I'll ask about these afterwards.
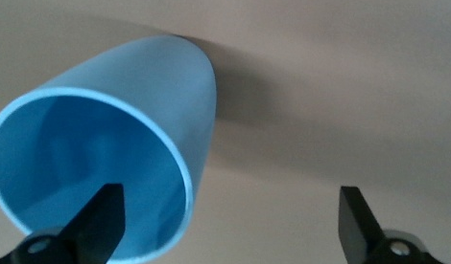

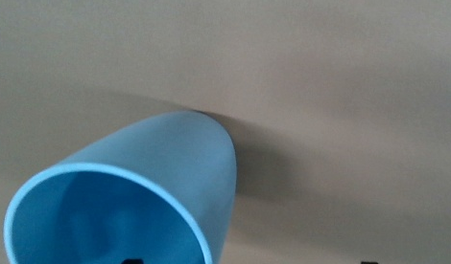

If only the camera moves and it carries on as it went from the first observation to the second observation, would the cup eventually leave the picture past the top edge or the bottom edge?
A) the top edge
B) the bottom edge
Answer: B
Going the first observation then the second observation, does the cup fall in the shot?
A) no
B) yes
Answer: B
